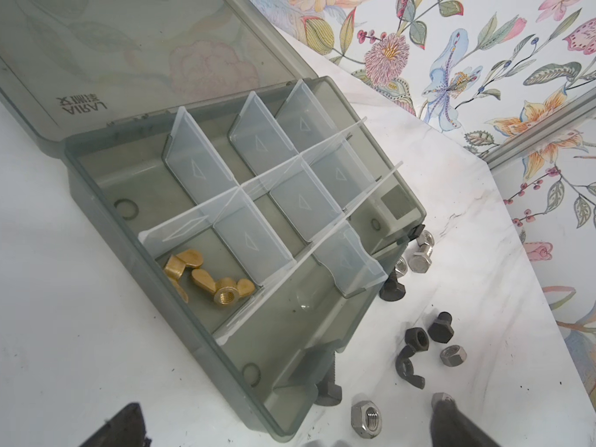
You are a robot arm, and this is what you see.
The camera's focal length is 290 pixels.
If this image were spun half a turn, would the gripper appear right of the silver nut at (367, 422)?
Answer: Yes
If this photo were printed as a transparency, would the silver bolt at (419, 263) appear on the left or right when viewed face-down?
Answer: Left
Would the silver nut at (367, 422) need a longer hook than the silver bolt at (419, 263) to pull it in to the camera?
Answer: No
